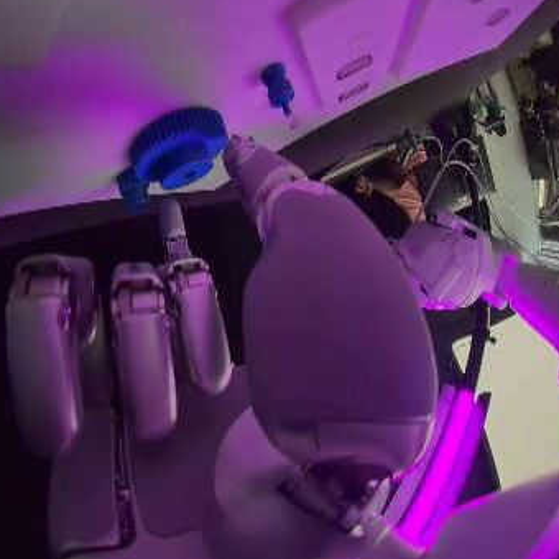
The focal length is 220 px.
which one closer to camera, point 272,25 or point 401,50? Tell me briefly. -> point 272,25
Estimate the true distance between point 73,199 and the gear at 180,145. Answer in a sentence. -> The distance is about 9.0 cm.
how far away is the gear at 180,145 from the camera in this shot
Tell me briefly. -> Somewhere near 9.8 cm.
